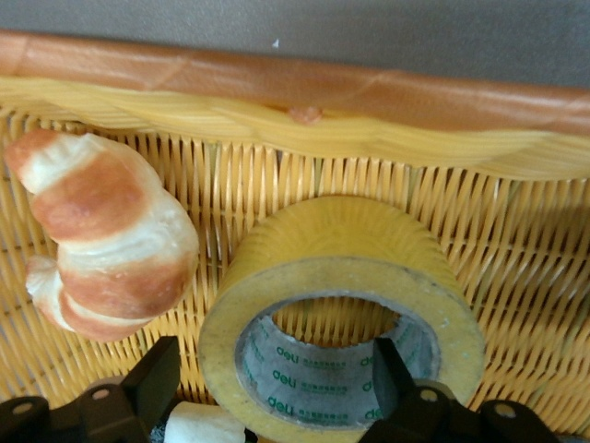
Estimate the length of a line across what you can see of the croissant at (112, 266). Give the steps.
Real span ≈ 8.8 cm
Edge pixels: (91, 135), (124, 337)
Apparent span = √((124 - 91)² + (337 - 135)²) = 205 px
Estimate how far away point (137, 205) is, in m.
0.132
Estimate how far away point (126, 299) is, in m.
0.135
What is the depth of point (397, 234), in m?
0.137
